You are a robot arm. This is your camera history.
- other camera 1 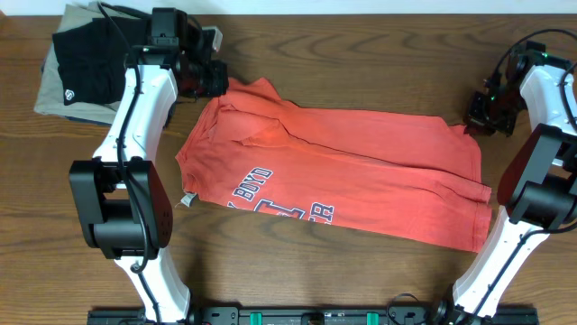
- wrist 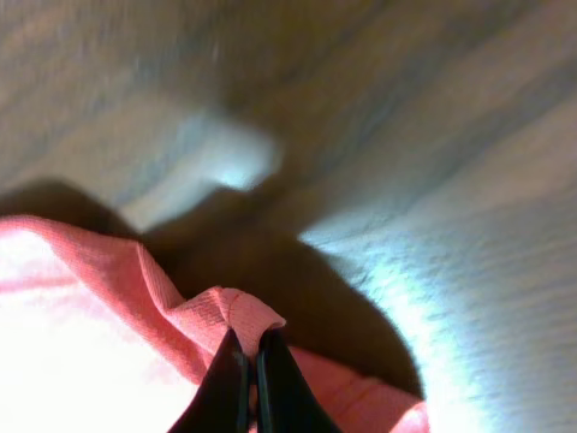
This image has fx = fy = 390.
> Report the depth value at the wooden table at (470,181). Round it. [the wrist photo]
It's 10 centimetres away.
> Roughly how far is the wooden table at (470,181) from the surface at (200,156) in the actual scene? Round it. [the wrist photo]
Close to 7 centimetres.
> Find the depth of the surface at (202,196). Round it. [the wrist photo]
11 centimetres from the camera.
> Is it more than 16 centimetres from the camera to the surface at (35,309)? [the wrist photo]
no
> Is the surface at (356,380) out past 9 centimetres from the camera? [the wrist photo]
yes
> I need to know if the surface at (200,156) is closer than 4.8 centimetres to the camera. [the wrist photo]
no
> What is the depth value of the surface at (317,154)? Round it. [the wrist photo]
10 centimetres, roughly.
